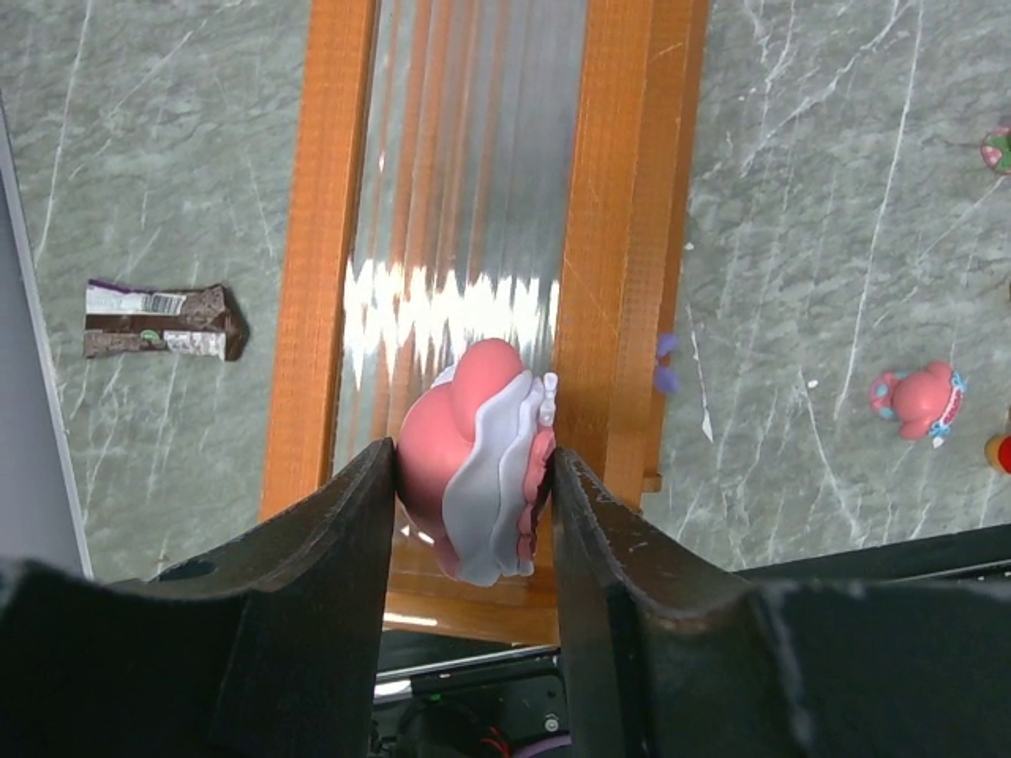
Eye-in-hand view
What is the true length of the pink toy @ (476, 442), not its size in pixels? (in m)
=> 0.055 m
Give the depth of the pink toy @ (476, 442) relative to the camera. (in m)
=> 0.129 m
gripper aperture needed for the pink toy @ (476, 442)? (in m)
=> 0.033 m
